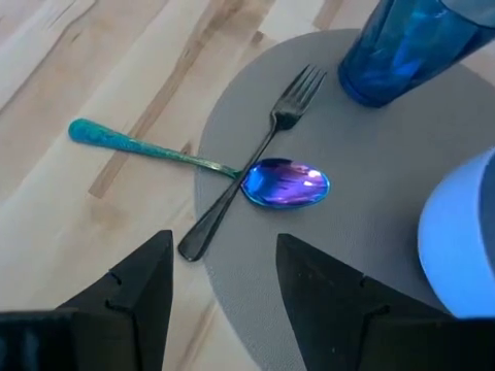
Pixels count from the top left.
**Would a rightward sideways sweep of the gripper, in the camera's view, be the direction that could clip the blue faceted plastic cup?**
yes

**Suppose the blue faceted plastic cup gets nudged to the left in the picture; would it end up more centred?**
yes

